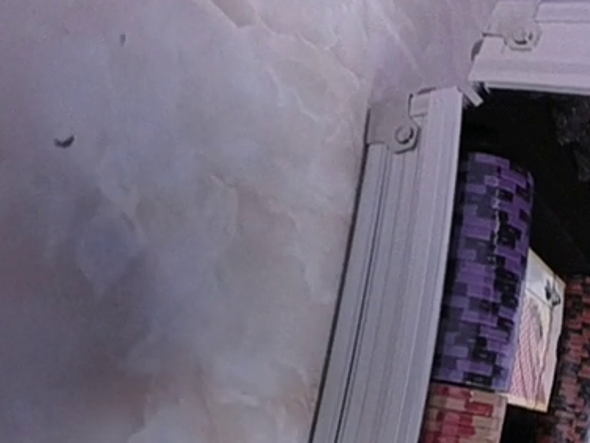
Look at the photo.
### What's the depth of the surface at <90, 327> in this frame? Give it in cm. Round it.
~11cm

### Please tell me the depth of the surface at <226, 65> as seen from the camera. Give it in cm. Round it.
~14cm

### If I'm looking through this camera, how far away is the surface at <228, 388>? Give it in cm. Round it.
~13cm

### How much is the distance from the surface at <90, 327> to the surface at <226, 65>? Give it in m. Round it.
~0.07m

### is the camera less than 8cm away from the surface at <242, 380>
No

